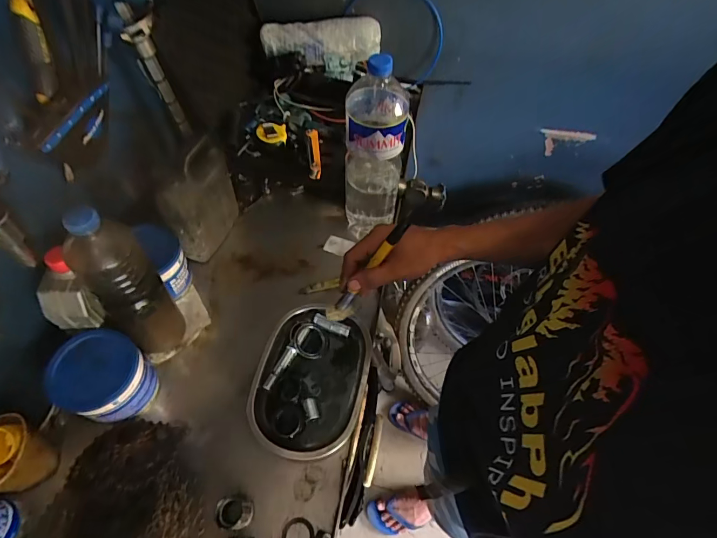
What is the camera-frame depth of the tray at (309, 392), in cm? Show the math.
Edges: (324, 305), (274, 453)
Actual size across the line of sight ~ 22.6 cm
Apparent size = sqrt((324 - 274)**2 + (453 - 305)**2) = 156 px
Focal length ~ 400 px
Distance from the camera = focal length * actual size / apparent size = 400 * 22.6 / 156 = 57.9 cm
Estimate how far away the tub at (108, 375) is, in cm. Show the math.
Edges: (43, 379), (159, 379)
Actual size across the line of sight ~ 15.3 cm
Apparent size = 159 - 43 = 116 px
Distance from the camera = focal length * actual size / apparent size = 400 * 15.3 / 116 = 52.8 cm
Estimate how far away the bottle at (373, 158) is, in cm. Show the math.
Edges: (377, 53), (377, 225)
Actual size across the line of sight ~ 27.1 cm
Apparent size = 225 - 53 = 172 px
Distance from the camera = focal length * actual size / apparent size = 400 * 27.1 / 172 = 63.0 cm
